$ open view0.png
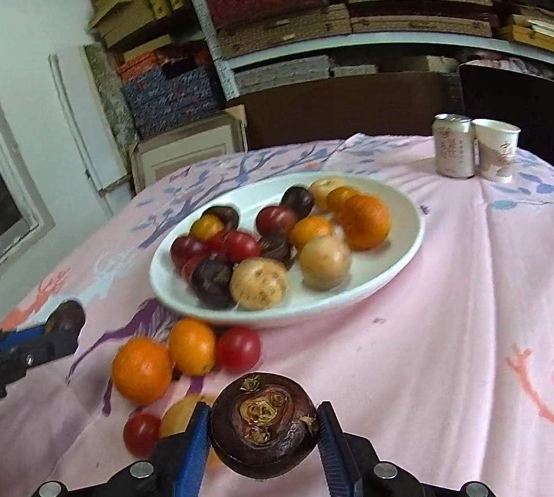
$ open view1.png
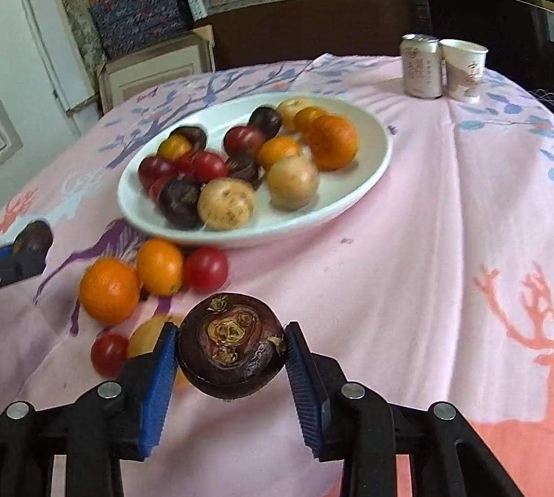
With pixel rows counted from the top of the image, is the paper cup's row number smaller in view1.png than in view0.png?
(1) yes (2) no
(1)
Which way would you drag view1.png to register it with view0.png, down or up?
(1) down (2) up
(1)
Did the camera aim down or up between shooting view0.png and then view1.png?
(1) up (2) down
(2)
